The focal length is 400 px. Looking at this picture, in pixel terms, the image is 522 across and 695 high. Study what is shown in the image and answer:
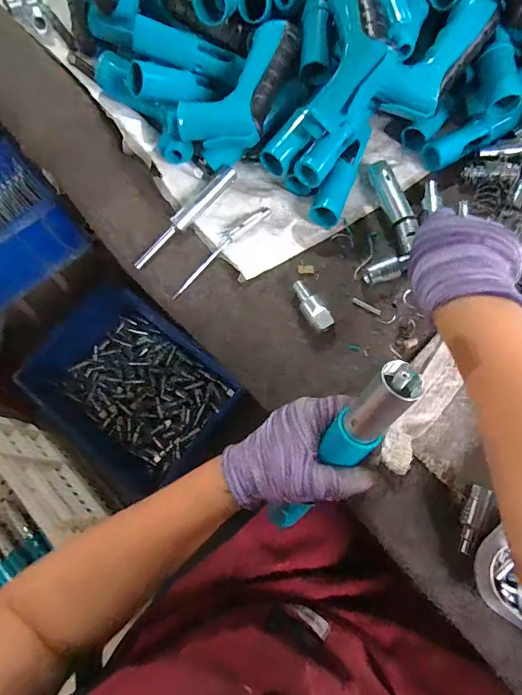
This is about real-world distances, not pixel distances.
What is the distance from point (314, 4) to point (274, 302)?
0.913 ft

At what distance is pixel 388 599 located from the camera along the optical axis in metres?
0.453

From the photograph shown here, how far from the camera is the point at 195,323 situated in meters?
0.385

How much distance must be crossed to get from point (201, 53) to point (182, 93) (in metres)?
0.048

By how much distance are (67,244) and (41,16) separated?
345mm

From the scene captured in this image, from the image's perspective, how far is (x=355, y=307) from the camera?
375 millimetres

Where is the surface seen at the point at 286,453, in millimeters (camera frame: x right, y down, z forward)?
(18, 73, 278)

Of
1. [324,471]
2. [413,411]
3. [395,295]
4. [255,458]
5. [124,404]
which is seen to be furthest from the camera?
[124,404]

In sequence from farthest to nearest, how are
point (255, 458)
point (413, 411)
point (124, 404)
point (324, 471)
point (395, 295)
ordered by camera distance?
point (124, 404) > point (395, 295) > point (413, 411) > point (255, 458) > point (324, 471)

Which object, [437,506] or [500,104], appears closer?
[437,506]

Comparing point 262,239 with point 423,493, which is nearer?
point 423,493

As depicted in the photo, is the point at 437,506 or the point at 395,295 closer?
the point at 437,506

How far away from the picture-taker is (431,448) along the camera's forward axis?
33.6 cm

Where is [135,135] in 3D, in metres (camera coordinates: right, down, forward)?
(-0.130, -0.221, 0.418)

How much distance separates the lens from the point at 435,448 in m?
0.335

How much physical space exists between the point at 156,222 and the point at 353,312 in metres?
0.224

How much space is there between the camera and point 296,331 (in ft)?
1.215

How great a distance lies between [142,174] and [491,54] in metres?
0.360

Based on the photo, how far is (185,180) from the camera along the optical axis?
417mm

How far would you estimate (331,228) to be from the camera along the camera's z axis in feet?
1.316

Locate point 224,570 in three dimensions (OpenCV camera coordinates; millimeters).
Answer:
(-40, 241, 438)

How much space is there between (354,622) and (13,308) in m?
0.919

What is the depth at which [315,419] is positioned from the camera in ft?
0.920
